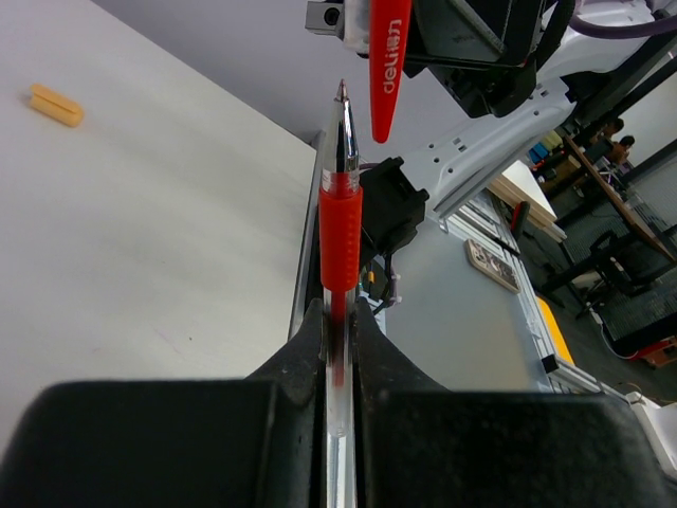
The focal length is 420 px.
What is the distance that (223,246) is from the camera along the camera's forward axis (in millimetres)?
441

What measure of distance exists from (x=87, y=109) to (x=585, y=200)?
15.150ft

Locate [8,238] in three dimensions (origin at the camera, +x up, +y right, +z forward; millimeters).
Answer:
(13, -253, 309)

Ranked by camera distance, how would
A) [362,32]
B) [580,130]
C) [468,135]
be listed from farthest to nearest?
[580,130]
[468,135]
[362,32]

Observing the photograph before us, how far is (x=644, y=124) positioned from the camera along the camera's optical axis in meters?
4.26

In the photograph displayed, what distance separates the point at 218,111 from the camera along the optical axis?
584 millimetres

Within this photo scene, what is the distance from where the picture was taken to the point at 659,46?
14.52 inches

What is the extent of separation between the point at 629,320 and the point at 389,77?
472.1cm

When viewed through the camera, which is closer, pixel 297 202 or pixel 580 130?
pixel 297 202

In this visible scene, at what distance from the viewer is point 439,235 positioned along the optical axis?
797mm

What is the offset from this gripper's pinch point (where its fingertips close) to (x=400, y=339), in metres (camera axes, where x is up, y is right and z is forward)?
(-0.089, 0.073, 0.383)

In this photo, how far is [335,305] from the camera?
0.387 feet

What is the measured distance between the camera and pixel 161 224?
405 mm

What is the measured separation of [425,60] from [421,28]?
3.1 centimetres

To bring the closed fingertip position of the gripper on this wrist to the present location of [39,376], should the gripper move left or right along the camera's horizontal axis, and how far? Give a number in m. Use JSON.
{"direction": "left", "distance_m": 0.200}

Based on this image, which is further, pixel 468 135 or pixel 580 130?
pixel 580 130

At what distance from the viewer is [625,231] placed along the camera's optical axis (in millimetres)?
3607

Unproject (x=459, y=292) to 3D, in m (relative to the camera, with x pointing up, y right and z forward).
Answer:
(-0.064, 0.197, 0.711)

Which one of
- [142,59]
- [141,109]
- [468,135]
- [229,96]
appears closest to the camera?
[468,135]

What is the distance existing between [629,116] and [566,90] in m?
5.04

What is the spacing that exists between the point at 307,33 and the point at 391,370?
666 millimetres

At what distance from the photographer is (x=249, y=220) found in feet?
1.61

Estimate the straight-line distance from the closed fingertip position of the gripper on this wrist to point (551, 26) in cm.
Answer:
24.1

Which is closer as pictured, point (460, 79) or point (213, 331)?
point (460, 79)

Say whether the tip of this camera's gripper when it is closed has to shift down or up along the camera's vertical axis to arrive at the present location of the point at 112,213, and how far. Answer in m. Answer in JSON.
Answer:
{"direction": "up", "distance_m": 0.057}

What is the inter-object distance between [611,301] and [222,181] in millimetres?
4546

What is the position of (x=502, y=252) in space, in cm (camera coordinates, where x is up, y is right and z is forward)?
(0.7, 36.6, 95.7)
